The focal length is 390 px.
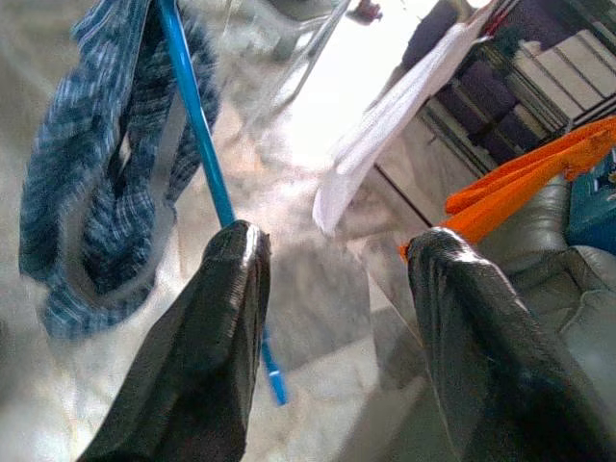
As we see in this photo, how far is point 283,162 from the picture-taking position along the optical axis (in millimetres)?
1333

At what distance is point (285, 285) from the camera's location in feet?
3.514

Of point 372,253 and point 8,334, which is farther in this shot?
point 372,253

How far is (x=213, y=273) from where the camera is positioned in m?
0.072

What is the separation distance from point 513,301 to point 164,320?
61mm

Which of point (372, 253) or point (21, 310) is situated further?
point (372, 253)

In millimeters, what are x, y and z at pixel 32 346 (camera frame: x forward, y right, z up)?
(739, -528, -228)

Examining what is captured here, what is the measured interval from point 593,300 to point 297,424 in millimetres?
688

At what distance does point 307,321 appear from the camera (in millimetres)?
1043

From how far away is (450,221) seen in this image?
98.5 cm

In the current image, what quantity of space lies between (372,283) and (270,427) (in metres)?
0.545

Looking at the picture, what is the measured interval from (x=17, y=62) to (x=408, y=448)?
1346mm

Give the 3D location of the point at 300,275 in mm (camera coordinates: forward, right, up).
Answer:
(1114, -25, -139)

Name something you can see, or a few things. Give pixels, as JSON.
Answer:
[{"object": "blue bar", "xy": [197, 124]}]

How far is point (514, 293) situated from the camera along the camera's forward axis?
0.233ft

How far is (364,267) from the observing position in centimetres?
126.4

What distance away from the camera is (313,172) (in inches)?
54.31
